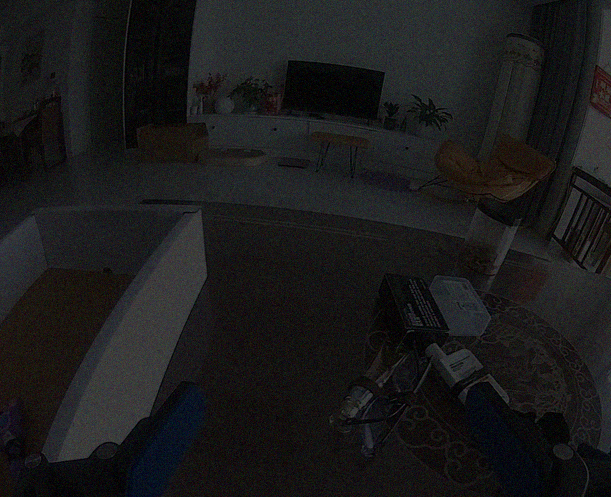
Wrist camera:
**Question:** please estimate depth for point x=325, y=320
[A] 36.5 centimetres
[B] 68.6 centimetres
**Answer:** A

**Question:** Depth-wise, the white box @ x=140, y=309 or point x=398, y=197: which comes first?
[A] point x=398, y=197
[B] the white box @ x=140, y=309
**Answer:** B

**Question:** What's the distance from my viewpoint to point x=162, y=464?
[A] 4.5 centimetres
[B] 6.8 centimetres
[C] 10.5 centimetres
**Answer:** B

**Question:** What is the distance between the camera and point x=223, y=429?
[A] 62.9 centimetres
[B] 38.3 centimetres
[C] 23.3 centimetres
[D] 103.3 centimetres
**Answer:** C

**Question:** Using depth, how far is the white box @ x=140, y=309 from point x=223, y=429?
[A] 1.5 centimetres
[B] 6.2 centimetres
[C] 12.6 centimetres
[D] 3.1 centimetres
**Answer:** C

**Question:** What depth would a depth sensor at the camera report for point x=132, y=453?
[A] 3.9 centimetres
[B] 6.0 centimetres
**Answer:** B

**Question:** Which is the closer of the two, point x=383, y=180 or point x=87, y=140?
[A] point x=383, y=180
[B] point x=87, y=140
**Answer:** A

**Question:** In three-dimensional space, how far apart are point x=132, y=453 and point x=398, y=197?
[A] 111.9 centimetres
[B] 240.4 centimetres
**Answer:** B

